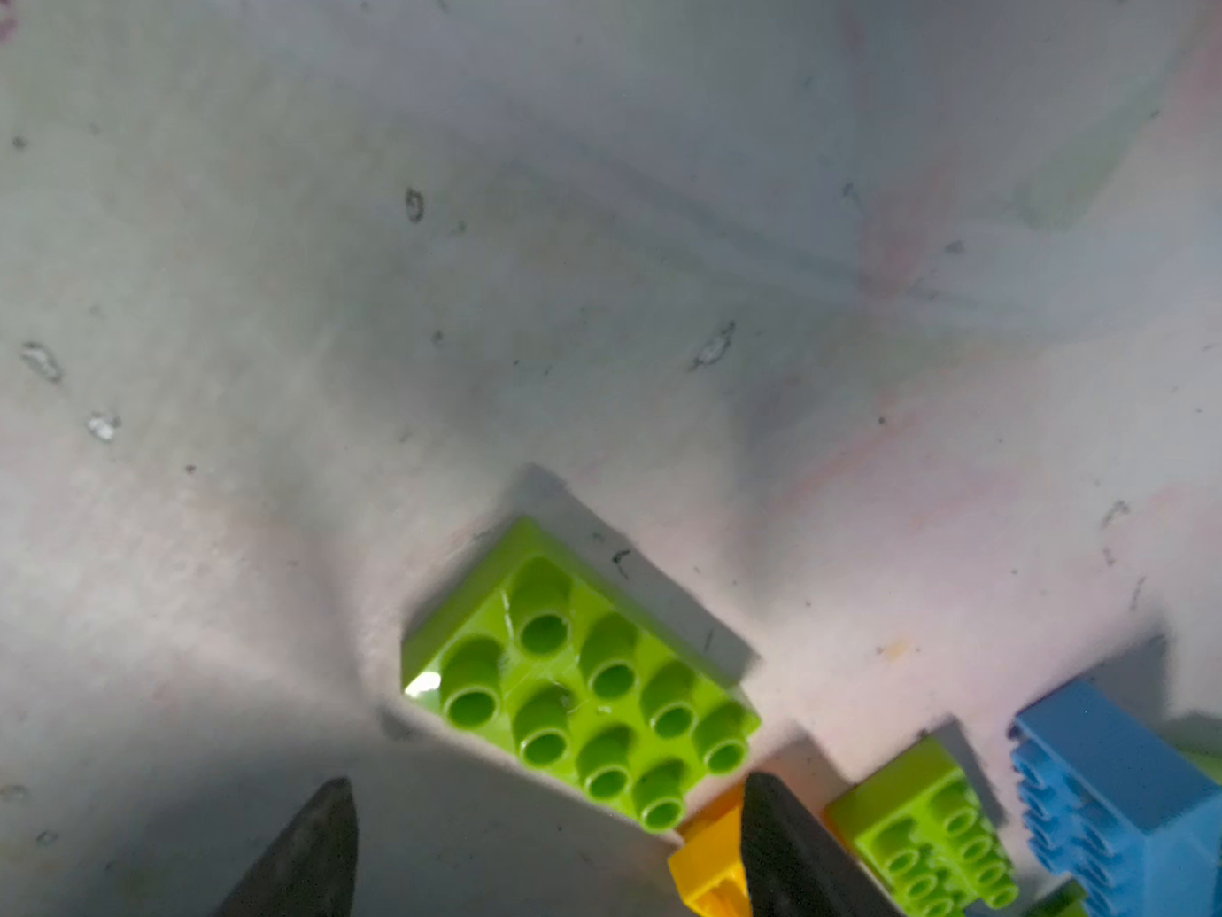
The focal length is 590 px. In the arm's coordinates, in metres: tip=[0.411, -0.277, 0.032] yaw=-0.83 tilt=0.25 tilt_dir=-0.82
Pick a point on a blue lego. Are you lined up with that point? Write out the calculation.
Blue lego: pixel (1127, 813)
Going straight down, the gripper lands at: (535, 767)
Error right in the image: about 0.127 m
Error up in the image: about -0.033 m
Image right, in the arm's axes = (cos(yaw), sin(yaw)) = (cos(-0.83), sin(-0.83)) = (0.675, -0.738)
Image up, in the arm's axes = (-sin(yaw), cos(yaw)) = (0.738, 0.675)
Move = error right * image right + error up * image up = 0.127 * (0.675, -0.738) + (-0.033) * (0.738, 0.675) = (0.061, -0.116) m
Target = tip + move = (0.411, -0.277) + (0.061, -0.116) = (0.472, -0.393) m
Distance to move = sqrt(0.061^2 + (-0.116)^2) = 0.131 m
Lined up (within 0.02 m)? 0.131 >= 0.02, so no
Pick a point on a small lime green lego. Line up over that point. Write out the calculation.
Small lime green lego: pixel (537, 662)
Going straight down, the gripper lands at: (535, 767)
Error right in the image: about 0.001 m
Error up in the image: about 0.019 m
Image right, in the arm's axes = (cos(yaw), sin(yaw)) = (cos(-0.83), sin(-0.83)) = (0.675, -0.738)
Image up, in the arm's axes = (-sin(yaw), cos(yaw)) = (0.738, 0.675)
Move = error right * image right + error up * image up = 0.001 * (0.675, -0.738) + 0.019 * (0.738, 0.675) = (0.015, 0.012) m
Target = tip + move = (0.411, -0.277) + (0.015, 0.012) = (0.426, -0.265) m
Distance to move = sqrt(0.015^2 + 0.012^2) = 0.019 m
Lined up before the move (within 0.02 m)? 0.019 < 0.02, so yes
